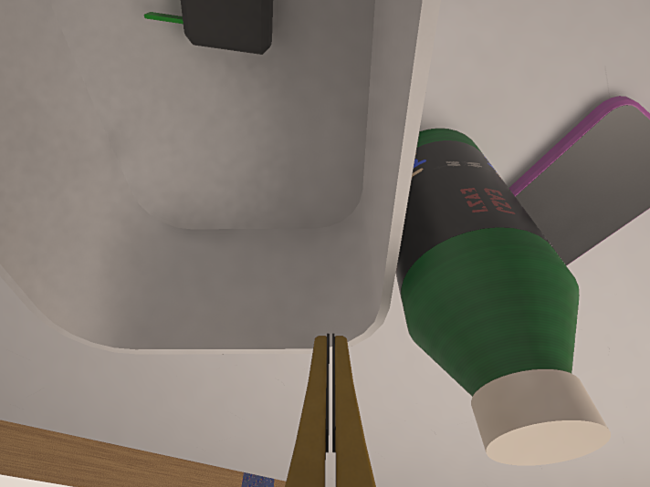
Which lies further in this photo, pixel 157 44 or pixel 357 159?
pixel 357 159

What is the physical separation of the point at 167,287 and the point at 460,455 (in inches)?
18.28

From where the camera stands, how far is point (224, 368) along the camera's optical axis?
12.94 inches

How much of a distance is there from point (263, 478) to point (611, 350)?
208.0 cm

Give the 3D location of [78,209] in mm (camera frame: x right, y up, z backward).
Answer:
(-111, 15, -158)

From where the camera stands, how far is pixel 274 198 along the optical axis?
203 millimetres

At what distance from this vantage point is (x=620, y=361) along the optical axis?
0.318 meters

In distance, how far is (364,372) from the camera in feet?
1.089

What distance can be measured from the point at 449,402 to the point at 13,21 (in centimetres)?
42.3

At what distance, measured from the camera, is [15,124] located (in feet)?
0.415

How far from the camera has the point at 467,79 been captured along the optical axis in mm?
164

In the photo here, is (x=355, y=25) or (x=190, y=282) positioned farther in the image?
(x=190, y=282)

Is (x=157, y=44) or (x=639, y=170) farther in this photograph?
(x=639, y=170)

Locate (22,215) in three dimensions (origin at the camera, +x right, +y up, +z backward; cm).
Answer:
(-11.1, 1.0, -12.9)

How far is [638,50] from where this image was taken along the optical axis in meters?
0.156

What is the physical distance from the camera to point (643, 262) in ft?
0.783

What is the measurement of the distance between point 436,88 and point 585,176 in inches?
3.76
